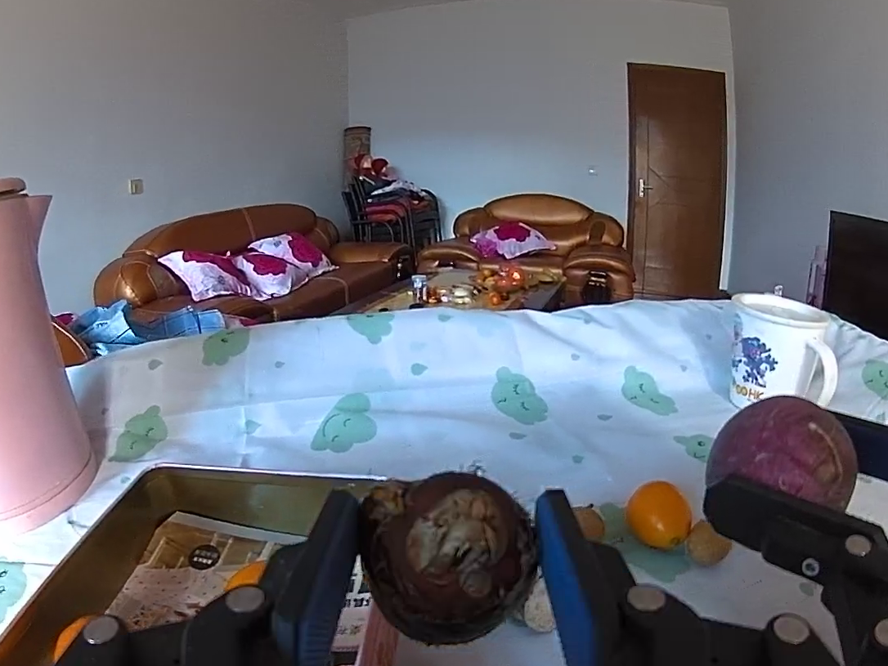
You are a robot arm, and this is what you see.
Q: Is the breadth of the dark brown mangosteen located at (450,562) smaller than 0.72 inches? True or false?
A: False
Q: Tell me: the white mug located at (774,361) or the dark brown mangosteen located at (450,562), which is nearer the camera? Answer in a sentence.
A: In the comparison between the white mug located at (774,361) and the dark brown mangosteen located at (450,562), the closer to the camera is the dark brown mangosteen.
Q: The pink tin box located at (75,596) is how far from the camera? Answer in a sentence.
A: Looking through the camera, the pink tin box located at (75,596) is about 16.8 centimetres away.
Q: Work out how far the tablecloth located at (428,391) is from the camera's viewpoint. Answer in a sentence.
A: The tablecloth located at (428,391) has a depth from the camera of 41.3 centimetres.
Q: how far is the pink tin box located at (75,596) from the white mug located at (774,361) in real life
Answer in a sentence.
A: The Euclidean distance from the white mug located at (774,361) to the pink tin box located at (75,596) measures 50.1 centimetres.
